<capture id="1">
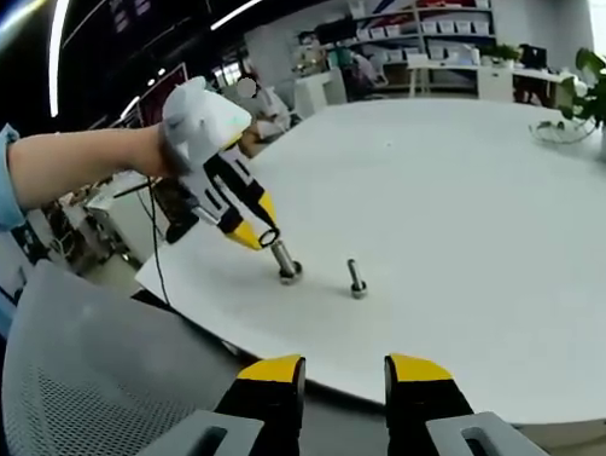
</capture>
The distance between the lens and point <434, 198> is 41.0cm.
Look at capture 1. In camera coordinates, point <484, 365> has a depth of 18.0cm.
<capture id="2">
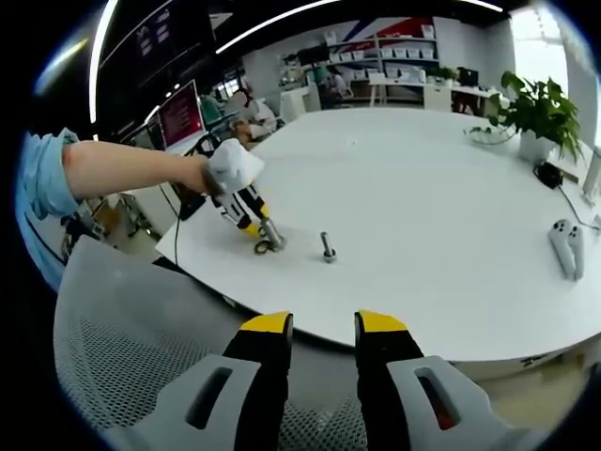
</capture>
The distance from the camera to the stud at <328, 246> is 30.3cm.
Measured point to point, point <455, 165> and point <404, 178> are 18.1cm apart.
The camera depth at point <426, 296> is 23.3cm.
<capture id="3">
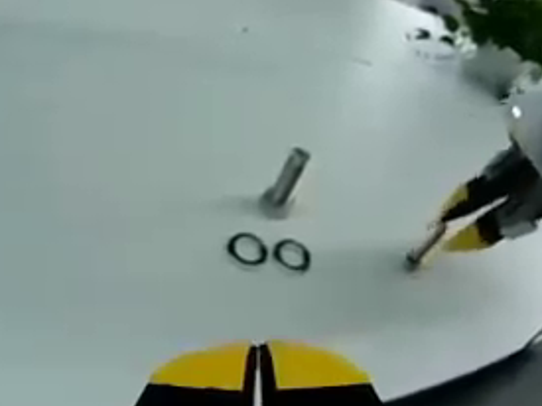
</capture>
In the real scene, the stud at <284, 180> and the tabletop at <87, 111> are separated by 22.0cm, point to point.
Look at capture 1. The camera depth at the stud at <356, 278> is 29.1cm.
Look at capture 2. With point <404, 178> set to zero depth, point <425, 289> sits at -19.6cm.
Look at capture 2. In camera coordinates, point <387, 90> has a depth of 404.5cm.
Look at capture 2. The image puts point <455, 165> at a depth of 43.2cm.
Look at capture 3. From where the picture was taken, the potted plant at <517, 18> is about 81.5cm away.
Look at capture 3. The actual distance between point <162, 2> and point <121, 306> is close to 56.5cm.
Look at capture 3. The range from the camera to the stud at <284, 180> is 37.6cm.
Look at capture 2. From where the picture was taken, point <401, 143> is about 58.1cm away.
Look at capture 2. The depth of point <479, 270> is 22.8cm.
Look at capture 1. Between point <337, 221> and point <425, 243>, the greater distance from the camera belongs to point <337, 221>.
